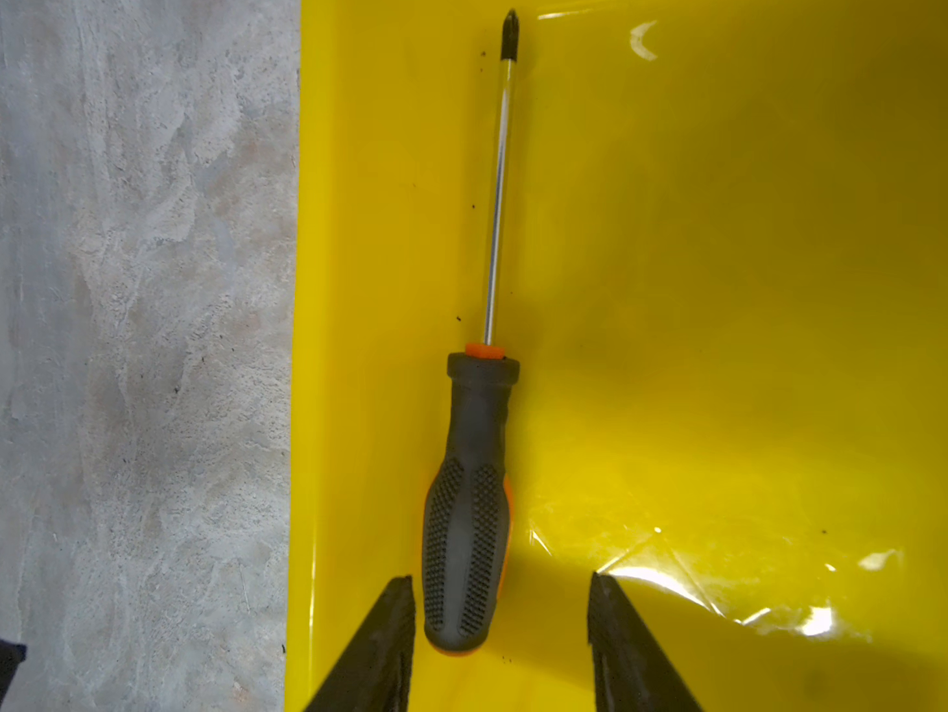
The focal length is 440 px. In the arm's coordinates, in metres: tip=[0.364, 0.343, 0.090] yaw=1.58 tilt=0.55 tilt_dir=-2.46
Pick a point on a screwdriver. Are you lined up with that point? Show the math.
Screwdriver: pixel (469, 491)
Going straight down, the gripper lands at: (577, 480)
Offset right in the picture ≈ -0.026 m
Offset up in the picture ≈ 0.004 m
Picture right, in the arm's axes = (cos(yaw), sin(yaw)) = (cos(1.58), sin(1.58)) = (-0.009, 1.000)
Picture up, in the arm's axes = (-sin(yaw), cos(yaw)) = (-1.000, -0.009)
Move = offset right · picture right + offset up · picture up = -0.026 · (-0.009, 1.000) + 0.004 · (-1.000, -0.009) = (-0.004, -0.026) m
Goal = tip + move = (0.364, 0.343) + (-0.004, -0.026) = (0.360, 0.317) m
Length of the move = √((-0.004)² + (-0.026)²) = 0.026 m
Lined up (within 0.02 m)? 0.026 ≥ 0.02, so no
